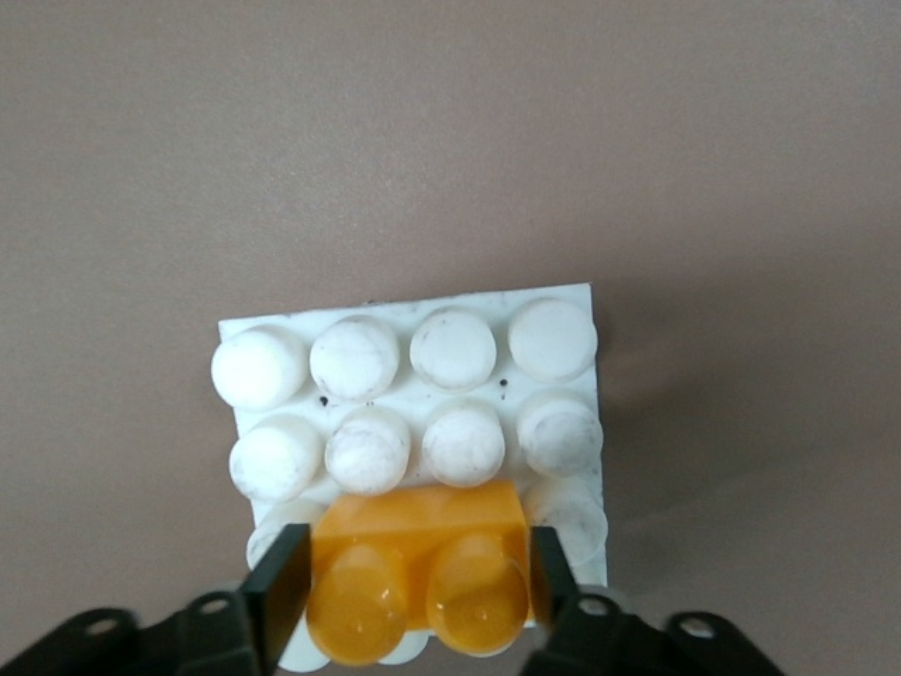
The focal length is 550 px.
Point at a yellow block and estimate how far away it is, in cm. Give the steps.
Position in the image: (420, 575)
Opposite edges: (410, 489), (423, 628)
Apparent span = sqrt((423 - 410)**2 + (628 - 489)**2) = 140 px
Actual span ~ 4.3 cm
Depth = focal length * actual span / apparent span = 550 * 4.3 / 140 = 16.9 cm
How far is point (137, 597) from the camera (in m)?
0.21
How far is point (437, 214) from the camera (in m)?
0.18
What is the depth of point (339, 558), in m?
0.15
